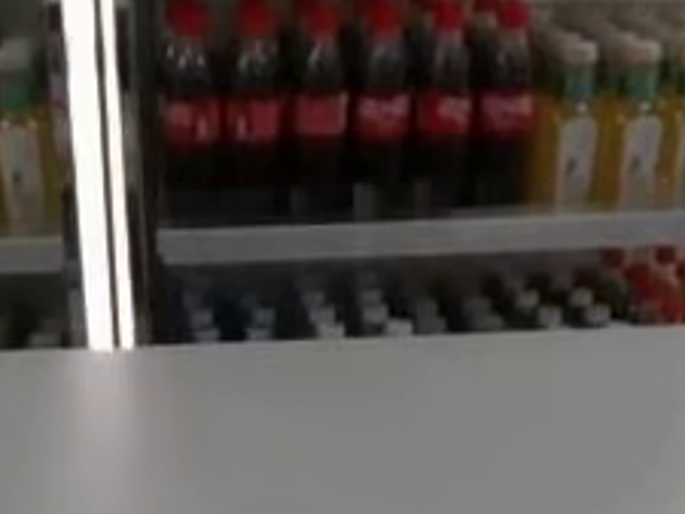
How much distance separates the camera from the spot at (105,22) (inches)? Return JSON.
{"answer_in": 37.8}
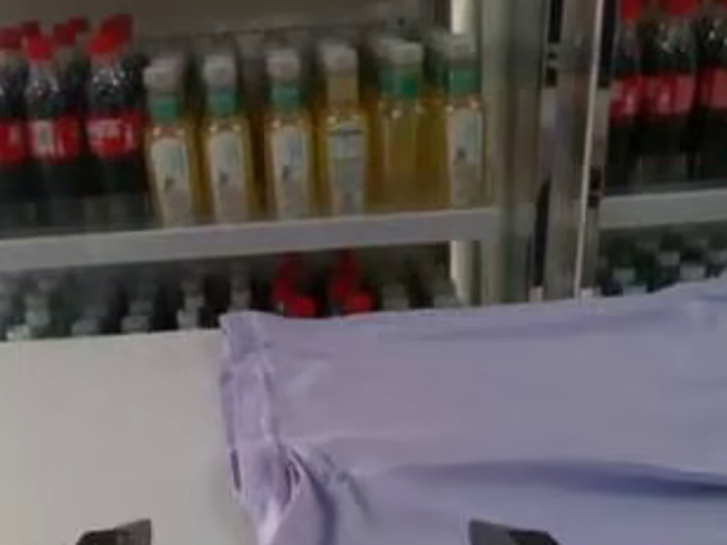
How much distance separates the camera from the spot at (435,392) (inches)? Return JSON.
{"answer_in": 15.0}
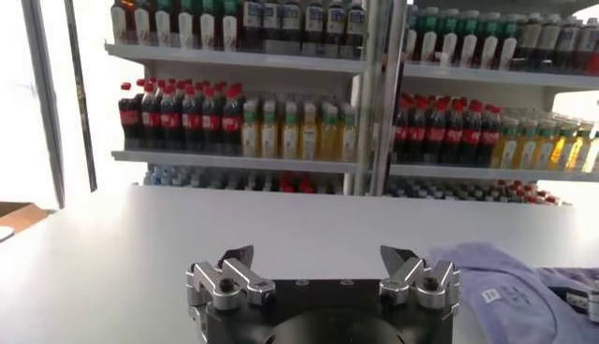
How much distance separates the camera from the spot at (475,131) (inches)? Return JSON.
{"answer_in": 44.9}
